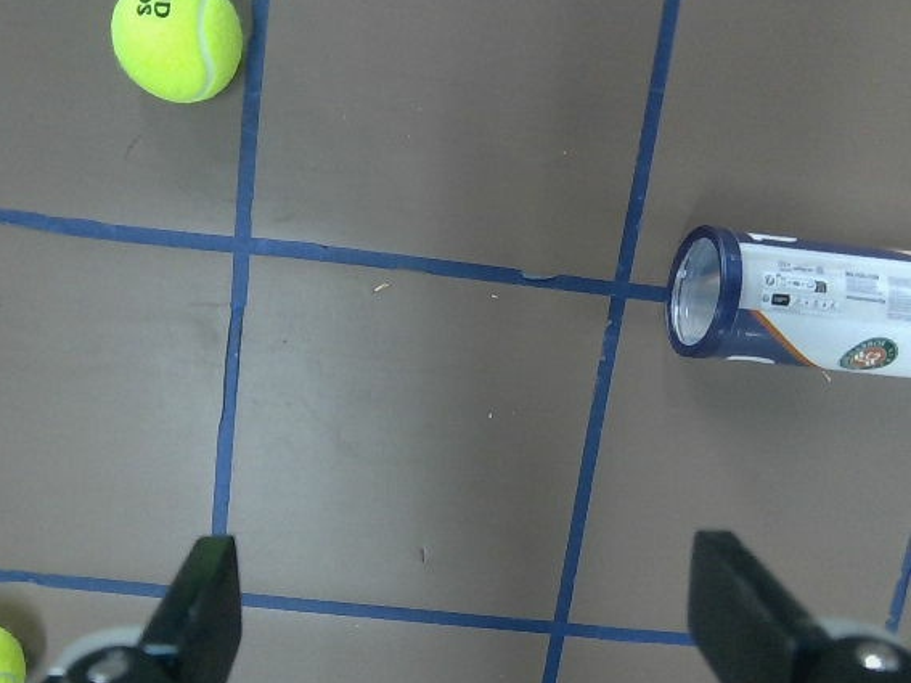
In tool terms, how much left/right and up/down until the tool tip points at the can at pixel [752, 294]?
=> right: 7 inches; up: 1 inch
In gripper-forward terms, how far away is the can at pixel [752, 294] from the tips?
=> around 10 inches
